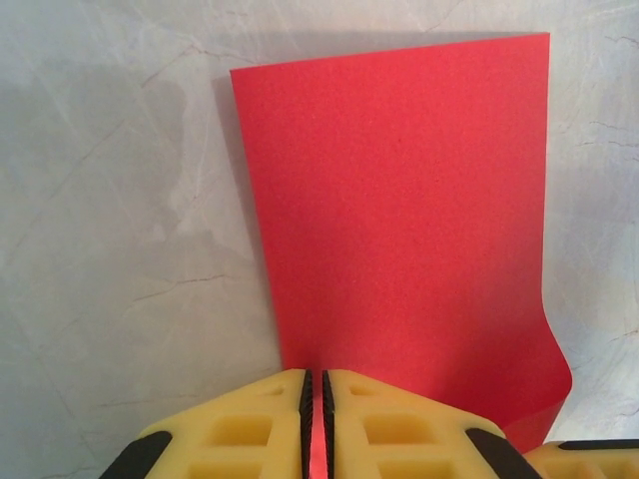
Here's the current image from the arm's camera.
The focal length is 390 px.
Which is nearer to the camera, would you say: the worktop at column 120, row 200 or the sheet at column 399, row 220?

The worktop.

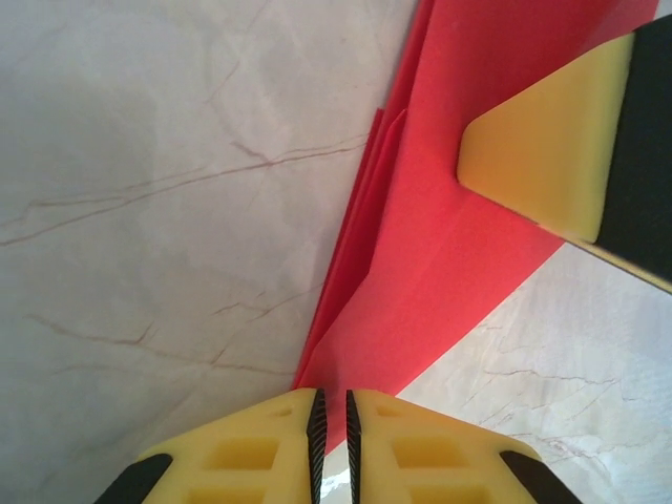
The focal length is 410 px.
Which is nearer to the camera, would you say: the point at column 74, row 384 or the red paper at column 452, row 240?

The point at column 74, row 384.

